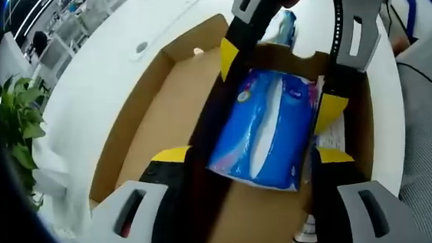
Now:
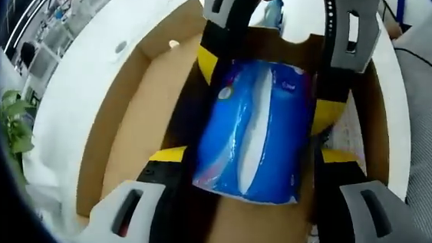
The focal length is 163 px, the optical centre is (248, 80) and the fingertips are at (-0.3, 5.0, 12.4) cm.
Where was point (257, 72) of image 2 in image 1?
[270, 80]
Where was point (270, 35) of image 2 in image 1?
[282, 50]
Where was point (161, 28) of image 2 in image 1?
[187, 37]
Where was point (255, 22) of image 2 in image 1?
[270, 36]
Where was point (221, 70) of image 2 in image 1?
[242, 78]
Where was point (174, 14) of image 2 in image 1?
[200, 27]
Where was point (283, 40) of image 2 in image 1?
[293, 55]
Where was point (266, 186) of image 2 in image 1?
[272, 173]
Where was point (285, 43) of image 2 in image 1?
[295, 57]
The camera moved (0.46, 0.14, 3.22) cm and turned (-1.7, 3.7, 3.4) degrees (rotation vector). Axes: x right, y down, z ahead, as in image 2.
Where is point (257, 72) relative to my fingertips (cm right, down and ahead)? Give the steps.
Same point in image 1: (270, 80)
Lens distortion: small
With the camera's turn undone = (270, 80) rotated by (1.7, -3.7, -3.4) degrees = (259, 74)
Disparity in x = 259 - 257 = 2 px, too small to triangulate
Depth by eye ~ 15.0 cm
Right of the camera = (x - centre x) * depth / focal length = (257 - 248) * 15.0 / 163 = 0.8 cm
Down from the camera = (y - centre y) * depth / focal length = (72 - 80) * 15.0 / 163 = -0.7 cm
Offset = (right, down, depth) - fingertips = (0.8, -0.7, 15.0) - (-0.3, 5.0, 12.4) = (1.1, -5.7, 2.6) cm
Between the fingers? no
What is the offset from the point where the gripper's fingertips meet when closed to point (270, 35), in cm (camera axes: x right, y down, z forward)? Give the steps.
Same point in image 1: (282, 50)
Lens distortion: small
With the camera's turn undone = (282, 50) rotated by (1.7, -3.7, -3.4) degrees = (269, 44)
Disparity in y = 44 - 35 = 9 px, too small to triangulate
Depth by eye ~ 14.4 cm
Right of the camera = (x - centre x) * depth / focal length = (270 - 248) * 14.4 / 163 = 1.9 cm
Down from the camera = (y - centre y) * depth / focal length = (35 - 80) * 14.4 / 163 = -4.0 cm
Offset = (right, down, depth) - fingertips = (1.9, -4.0, 14.4) - (-0.3, 5.0, 12.4) = (2.2, -9.0, 2.0) cm
Between the fingers? no
